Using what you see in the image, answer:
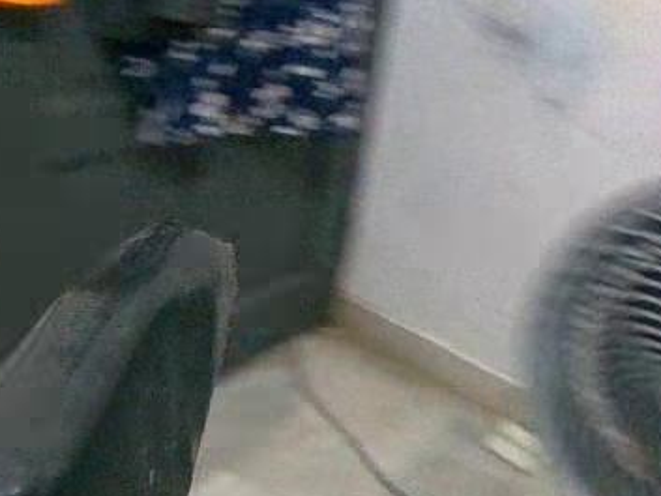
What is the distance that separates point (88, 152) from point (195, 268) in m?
0.996

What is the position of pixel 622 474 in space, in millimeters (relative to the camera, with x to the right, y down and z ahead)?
(199, 155, 496)

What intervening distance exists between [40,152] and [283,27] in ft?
1.271

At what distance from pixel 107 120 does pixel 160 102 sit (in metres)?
0.073

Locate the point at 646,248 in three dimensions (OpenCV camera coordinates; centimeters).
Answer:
(20.6, 0.0, 46.9)

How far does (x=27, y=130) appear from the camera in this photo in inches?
37.64

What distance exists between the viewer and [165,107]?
40.53 inches

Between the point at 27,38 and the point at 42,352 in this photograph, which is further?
the point at 27,38

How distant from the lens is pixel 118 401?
6.6cm

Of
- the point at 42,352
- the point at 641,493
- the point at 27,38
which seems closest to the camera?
the point at 42,352

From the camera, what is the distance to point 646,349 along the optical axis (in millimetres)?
479

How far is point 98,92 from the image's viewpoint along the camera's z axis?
1007 mm

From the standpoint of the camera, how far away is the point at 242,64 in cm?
109.9

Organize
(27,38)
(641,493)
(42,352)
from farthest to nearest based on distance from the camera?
(27,38) > (641,493) > (42,352)

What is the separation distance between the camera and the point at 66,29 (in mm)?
947

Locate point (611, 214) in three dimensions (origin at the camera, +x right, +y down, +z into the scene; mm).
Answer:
(186, -22, 481)

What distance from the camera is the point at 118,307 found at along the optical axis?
0.073m

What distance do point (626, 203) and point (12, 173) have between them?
2.489 feet

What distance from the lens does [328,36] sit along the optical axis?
1.167m

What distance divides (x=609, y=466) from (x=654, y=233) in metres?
0.165

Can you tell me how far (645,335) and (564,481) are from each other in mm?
119
